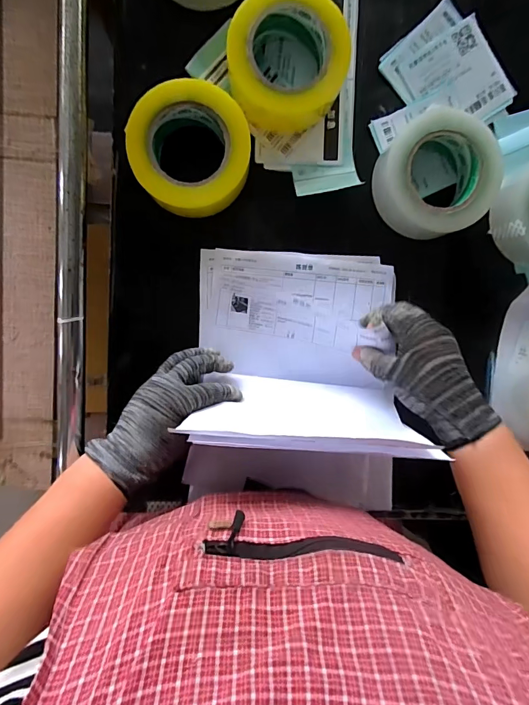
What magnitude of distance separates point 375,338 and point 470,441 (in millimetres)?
124

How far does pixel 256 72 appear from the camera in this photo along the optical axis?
15.72 inches

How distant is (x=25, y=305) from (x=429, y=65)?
20.30 inches

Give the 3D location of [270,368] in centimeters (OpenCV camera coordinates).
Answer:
(0.7, 1.9, 48.1)

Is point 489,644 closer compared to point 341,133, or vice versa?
point 489,644

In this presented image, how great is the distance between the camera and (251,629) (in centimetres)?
20.7

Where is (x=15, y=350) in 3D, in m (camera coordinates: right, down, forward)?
(-0.265, -0.002, 0.418)

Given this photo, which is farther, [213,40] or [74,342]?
[213,40]

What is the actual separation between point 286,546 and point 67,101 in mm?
417

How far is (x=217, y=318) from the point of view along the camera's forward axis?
1.509 ft

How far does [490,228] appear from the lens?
470mm

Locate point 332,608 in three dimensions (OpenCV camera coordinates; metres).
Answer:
(0.037, 0.138, 0.216)

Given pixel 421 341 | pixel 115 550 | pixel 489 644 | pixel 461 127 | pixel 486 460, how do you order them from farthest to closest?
pixel 461 127, pixel 421 341, pixel 486 460, pixel 115 550, pixel 489 644

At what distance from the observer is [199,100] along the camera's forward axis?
1.253 ft

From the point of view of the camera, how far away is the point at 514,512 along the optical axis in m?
0.318

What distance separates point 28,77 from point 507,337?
59.8 cm

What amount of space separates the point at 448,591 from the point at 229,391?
9.77 inches

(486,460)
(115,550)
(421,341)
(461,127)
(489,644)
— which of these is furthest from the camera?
(461,127)

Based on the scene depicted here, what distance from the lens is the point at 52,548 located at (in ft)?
1.037

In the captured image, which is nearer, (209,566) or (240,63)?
(209,566)

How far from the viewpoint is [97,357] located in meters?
0.452

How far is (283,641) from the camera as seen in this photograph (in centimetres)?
20.1

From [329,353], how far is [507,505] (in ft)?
0.715
